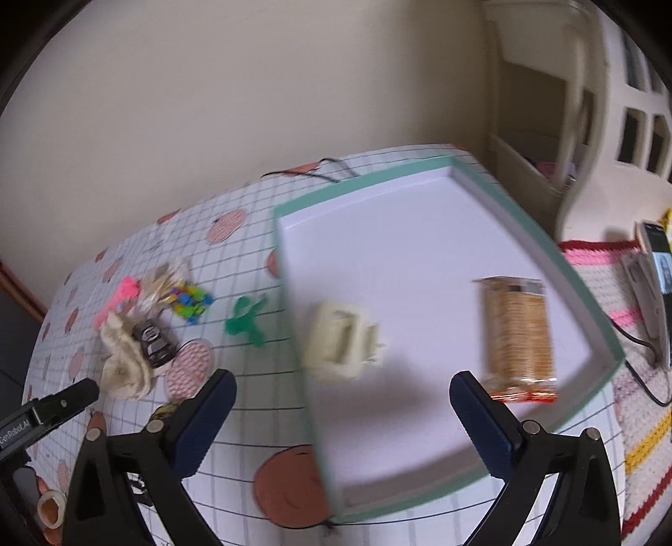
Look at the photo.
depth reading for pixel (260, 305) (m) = 0.233
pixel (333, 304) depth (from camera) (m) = 0.177
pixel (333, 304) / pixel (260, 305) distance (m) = 0.090
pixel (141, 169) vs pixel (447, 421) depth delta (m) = 0.223
